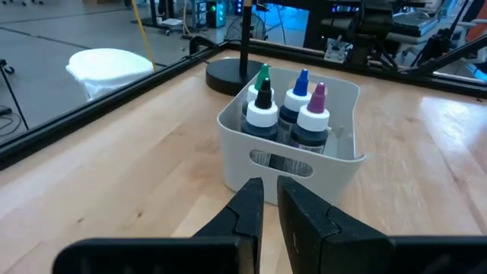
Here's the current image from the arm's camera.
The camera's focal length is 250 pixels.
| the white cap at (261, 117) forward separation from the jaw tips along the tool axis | 11.6 cm |
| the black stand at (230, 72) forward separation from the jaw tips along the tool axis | 41.1 cm |
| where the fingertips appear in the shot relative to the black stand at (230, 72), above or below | Below |
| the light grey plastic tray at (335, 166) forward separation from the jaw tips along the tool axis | 8.7 cm |
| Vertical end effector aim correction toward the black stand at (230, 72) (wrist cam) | Up |
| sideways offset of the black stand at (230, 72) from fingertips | Left by 4.1 cm |
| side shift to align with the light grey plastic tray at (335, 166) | Right by 6.4 cm |
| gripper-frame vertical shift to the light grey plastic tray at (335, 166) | Down by 3.5 cm |
